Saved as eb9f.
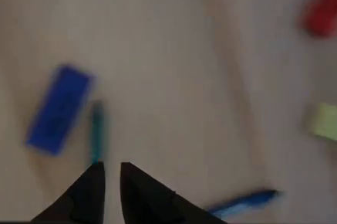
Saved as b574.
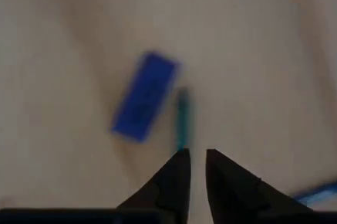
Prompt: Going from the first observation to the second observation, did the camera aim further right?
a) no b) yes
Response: a)

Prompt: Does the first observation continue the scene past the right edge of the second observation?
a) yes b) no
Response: a)

